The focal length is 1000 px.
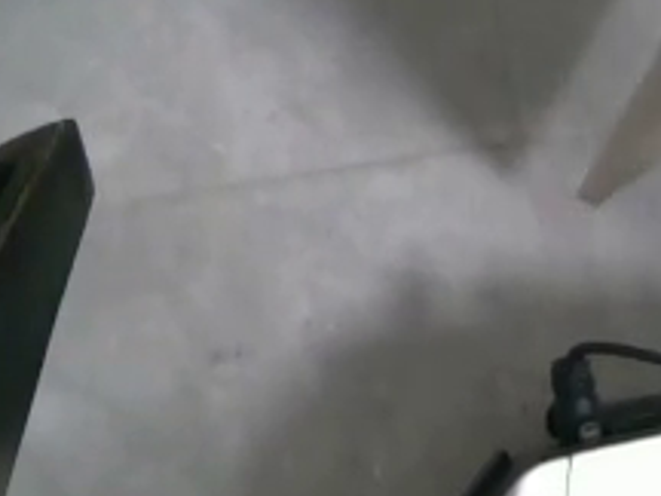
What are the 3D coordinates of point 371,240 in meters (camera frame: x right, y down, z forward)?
(0.032, -0.007, 0.781)

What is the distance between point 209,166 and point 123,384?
17.9 cm

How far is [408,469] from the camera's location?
0.754m

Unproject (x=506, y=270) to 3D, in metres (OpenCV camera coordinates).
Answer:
(0.137, 0.017, 0.774)

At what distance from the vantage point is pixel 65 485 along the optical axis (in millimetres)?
757

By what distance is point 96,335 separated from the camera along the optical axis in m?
0.773

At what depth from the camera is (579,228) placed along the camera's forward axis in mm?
777

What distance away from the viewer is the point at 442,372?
30.06 inches

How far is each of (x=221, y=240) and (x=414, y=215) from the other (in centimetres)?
15.1

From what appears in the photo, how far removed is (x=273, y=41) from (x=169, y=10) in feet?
0.289

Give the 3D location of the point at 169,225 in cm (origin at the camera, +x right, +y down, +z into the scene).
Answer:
(-12.5, -1.9, 78.5)

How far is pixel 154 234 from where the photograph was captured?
0.784 meters

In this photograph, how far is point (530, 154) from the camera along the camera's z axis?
78.8 cm

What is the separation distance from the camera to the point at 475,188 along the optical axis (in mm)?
784

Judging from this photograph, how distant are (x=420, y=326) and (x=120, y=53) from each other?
323mm

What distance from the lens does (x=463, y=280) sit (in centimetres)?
77.4

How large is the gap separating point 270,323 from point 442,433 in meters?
0.154

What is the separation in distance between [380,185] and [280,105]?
0.104m
